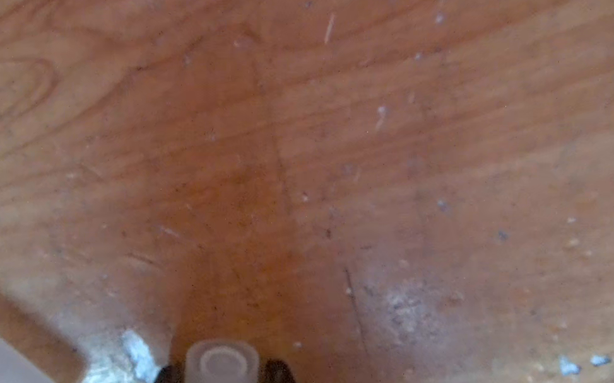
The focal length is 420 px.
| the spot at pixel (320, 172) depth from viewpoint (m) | 0.09 |
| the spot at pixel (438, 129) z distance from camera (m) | 0.09 |
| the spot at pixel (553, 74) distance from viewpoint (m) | 0.09 |
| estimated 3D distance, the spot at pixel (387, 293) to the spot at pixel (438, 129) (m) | 0.04 |
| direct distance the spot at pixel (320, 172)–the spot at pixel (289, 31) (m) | 0.03 |
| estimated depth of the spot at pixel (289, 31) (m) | 0.08 |
